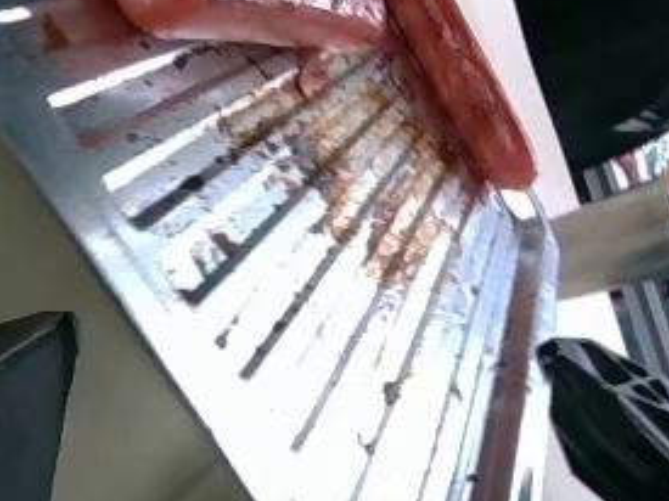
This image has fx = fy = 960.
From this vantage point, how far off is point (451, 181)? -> 29.9 centimeters.
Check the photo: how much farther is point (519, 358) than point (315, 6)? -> 6.3 centimeters.
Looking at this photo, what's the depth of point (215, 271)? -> 17.0 centimeters.
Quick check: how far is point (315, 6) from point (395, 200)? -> 5.7 centimeters.
